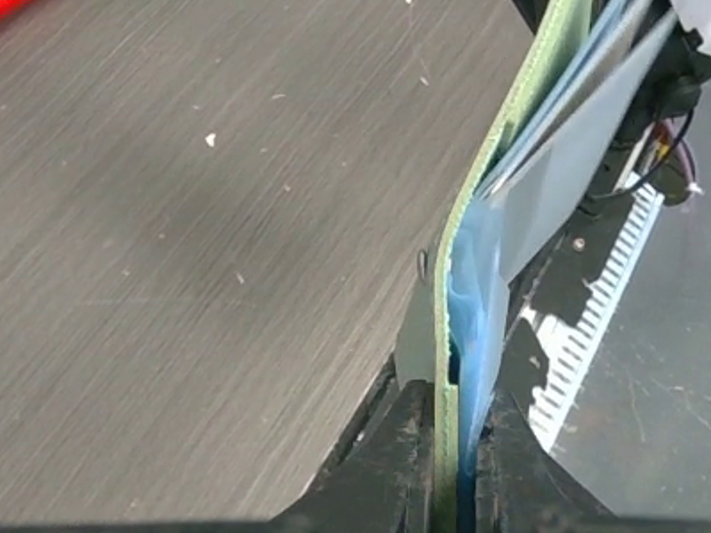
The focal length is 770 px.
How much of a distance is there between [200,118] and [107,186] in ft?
0.274

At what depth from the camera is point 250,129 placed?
58.5 centimetres

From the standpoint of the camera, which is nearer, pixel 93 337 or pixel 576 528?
pixel 576 528

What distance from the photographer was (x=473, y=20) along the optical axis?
0.683 metres

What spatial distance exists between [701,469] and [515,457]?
0.553 m

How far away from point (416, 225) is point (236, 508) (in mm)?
243

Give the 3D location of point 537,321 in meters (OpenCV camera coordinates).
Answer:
(0.142, 0.043, 0.584)

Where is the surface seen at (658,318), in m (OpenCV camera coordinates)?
(0.253, 0.043, 0.615)

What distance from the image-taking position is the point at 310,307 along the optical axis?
545mm

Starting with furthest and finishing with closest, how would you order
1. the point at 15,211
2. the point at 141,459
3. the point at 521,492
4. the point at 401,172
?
the point at 401,172
the point at 15,211
the point at 141,459
the point at 521,492

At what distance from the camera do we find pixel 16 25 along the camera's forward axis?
567 millimetres

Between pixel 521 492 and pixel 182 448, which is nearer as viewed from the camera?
pixel 521 492

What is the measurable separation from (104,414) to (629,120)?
1.479ft

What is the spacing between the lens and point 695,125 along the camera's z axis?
709mm

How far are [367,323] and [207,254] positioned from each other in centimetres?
11.9

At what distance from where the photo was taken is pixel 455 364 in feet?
0.380

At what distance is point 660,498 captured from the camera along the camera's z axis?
554 millimetres

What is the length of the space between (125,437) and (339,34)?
1.154ft

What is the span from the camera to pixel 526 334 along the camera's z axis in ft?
1.894

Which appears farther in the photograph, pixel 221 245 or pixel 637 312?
pixel 637 312

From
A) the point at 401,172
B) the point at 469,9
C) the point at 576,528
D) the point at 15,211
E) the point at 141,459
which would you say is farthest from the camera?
the point at 469,9

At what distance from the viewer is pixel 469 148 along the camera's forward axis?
24.83 inches

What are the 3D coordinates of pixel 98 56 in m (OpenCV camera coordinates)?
(-0.176, -0.146, 0.574)
